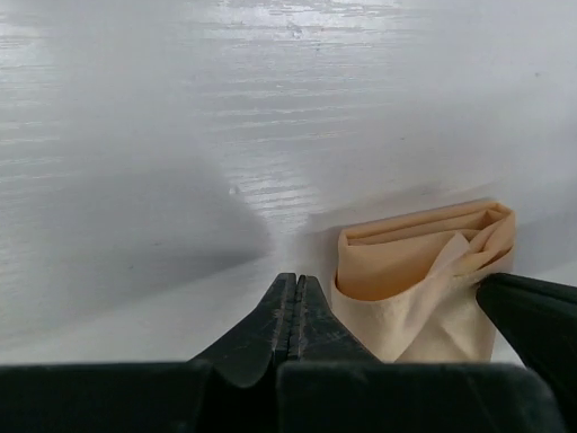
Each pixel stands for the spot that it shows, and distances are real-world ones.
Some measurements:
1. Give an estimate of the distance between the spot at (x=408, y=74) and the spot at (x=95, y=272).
I get 12.7 cm.
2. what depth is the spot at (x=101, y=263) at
14.3 cm or so.
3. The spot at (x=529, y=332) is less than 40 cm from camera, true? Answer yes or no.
Yes
